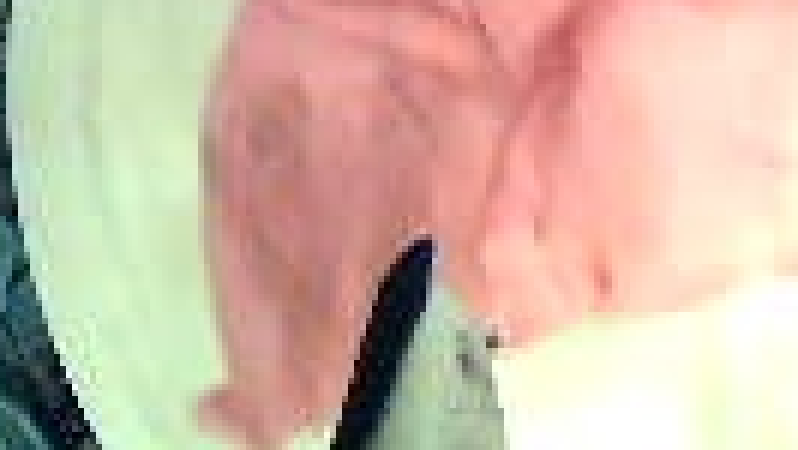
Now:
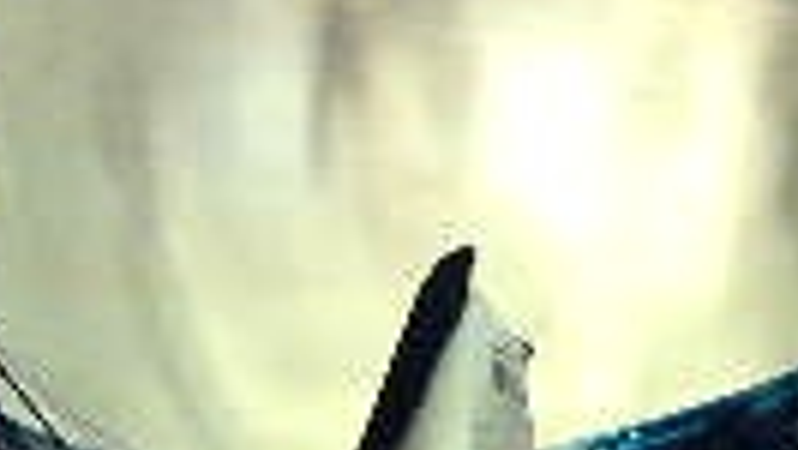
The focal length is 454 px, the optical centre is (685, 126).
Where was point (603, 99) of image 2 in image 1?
[688, 423]
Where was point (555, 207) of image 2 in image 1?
out of view
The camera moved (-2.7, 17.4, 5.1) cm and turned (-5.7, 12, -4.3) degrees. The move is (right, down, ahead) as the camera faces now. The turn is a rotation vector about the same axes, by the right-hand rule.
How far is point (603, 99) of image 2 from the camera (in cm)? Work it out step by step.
Same point in image 1: (688, 423)
Lens distortion: too large to triangulate
Depth ≈ 21.8 cm
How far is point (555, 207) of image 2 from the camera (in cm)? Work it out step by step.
Same point in image 1: out of view, so can't triangulate
Depth ≈ 21.8 cm
